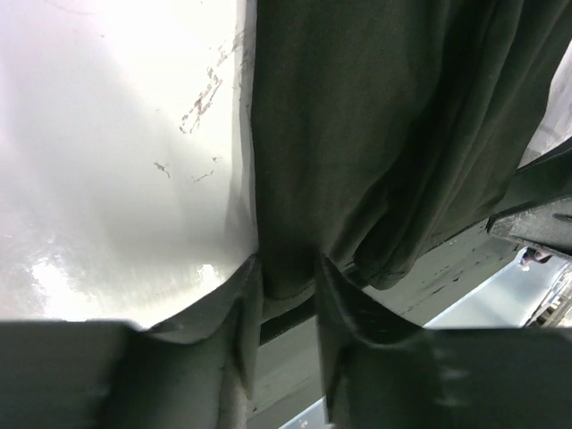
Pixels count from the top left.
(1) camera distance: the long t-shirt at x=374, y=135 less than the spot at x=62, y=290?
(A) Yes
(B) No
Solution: (B)
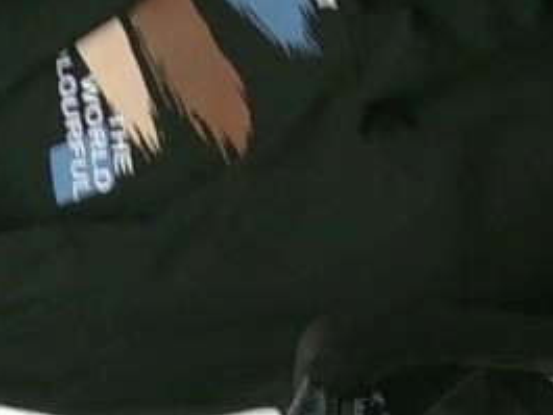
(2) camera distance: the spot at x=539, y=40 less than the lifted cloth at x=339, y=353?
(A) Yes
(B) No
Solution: (B)
